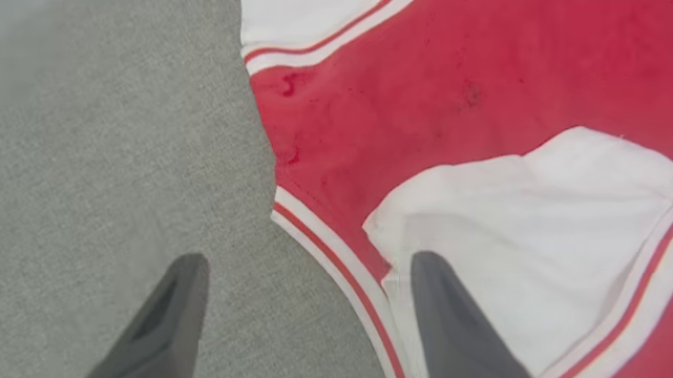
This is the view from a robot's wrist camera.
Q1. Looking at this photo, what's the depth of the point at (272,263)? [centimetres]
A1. roughly 24.2 cm

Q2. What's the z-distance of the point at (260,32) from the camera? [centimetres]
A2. roughly 26.5 cm

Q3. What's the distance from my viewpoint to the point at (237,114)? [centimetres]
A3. roughly 27.0 cm

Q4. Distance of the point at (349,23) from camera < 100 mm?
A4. no

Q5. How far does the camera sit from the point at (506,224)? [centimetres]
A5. roughly 22.2 cm

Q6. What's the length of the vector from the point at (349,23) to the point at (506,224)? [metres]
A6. roughly 0.126 m

